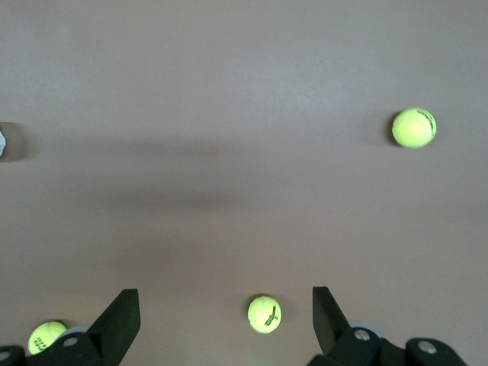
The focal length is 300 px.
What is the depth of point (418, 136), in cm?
49.6
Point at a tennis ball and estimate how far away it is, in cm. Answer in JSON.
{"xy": [414, 129], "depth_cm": 49.4}
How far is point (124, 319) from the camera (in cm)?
13.3
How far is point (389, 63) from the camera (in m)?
0.518
